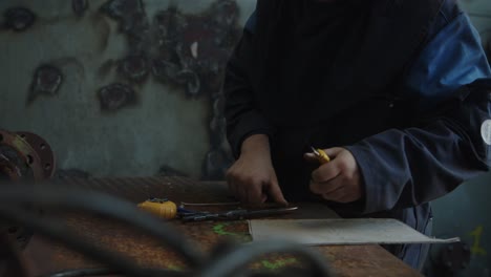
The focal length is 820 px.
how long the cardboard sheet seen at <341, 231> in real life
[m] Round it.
Approx. 0.5 metres.
